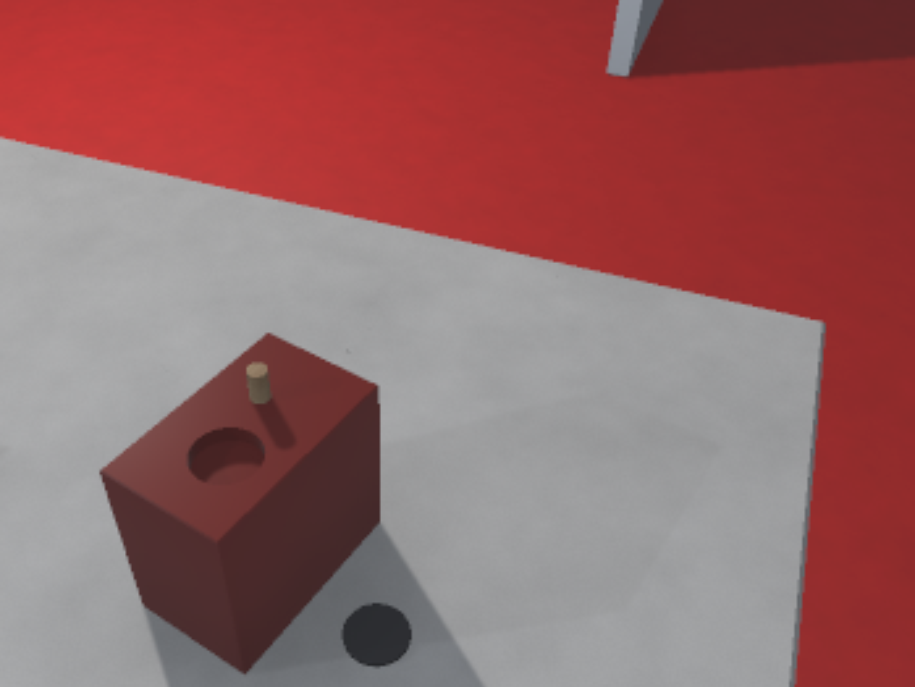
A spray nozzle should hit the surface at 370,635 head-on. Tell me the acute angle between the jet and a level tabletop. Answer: about 90 deg
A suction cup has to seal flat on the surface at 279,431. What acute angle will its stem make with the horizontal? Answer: about 90 deg
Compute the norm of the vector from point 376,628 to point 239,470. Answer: about 7 centimeters
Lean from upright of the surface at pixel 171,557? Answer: about 0 deg
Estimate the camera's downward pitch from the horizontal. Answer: about 41 deg
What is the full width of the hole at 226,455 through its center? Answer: about 2 centimeters
